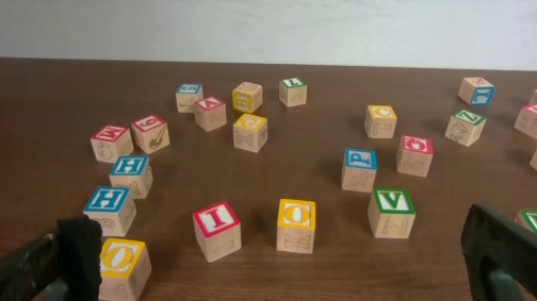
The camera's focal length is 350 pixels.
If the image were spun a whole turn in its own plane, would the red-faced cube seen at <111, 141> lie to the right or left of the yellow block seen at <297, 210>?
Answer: Left
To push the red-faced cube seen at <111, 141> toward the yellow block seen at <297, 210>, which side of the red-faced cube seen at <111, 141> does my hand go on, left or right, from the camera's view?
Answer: Left
